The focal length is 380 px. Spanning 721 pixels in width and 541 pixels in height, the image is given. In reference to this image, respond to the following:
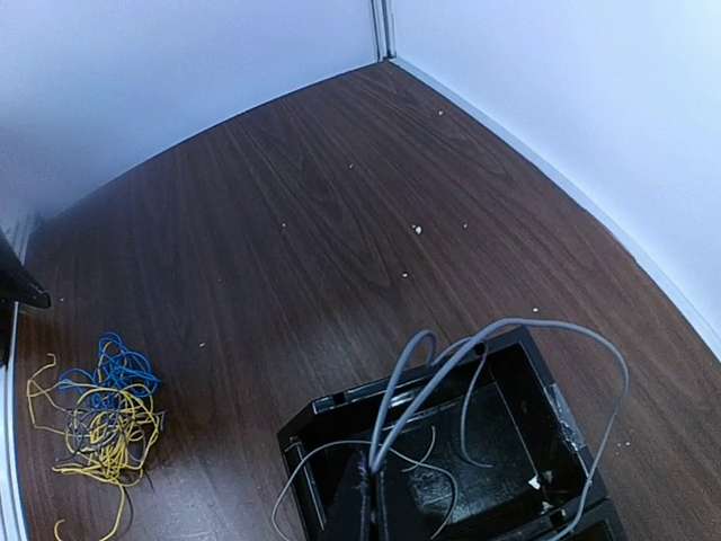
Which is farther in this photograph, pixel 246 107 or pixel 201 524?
pixel 246 107

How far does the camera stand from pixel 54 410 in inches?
11.76

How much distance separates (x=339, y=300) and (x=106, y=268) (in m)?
0.308

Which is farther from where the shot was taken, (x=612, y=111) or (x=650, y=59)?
(x=612, y=111)

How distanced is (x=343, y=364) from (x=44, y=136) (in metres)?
0.590

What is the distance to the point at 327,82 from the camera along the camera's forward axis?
1.894 feet

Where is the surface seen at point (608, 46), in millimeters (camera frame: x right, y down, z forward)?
(230, -210, 269)

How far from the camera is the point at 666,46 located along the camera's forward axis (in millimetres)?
215

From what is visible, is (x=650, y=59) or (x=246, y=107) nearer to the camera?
(x=650, y=59)

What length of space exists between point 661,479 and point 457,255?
0.915 ft

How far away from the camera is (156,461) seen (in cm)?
26.9

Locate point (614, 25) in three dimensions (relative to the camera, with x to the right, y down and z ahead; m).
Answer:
(0.229, -0.224, 0.250)

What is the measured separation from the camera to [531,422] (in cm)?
22.8

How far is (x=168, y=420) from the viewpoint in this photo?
0.290 metres

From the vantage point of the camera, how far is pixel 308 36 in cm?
56.3

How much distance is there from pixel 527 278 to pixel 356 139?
0.279m

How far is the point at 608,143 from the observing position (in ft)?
1.083

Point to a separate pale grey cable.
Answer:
(463, 416)
